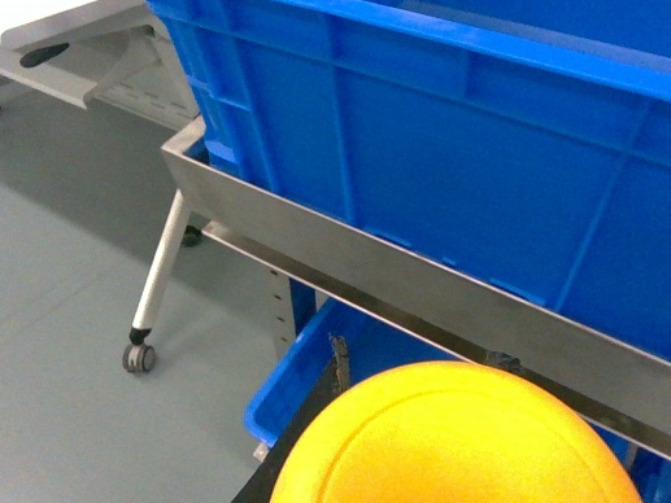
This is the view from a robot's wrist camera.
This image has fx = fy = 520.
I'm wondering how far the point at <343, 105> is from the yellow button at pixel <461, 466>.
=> 22 cm
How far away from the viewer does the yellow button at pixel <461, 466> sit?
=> 7 cm
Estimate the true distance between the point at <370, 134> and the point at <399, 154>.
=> 2 cm
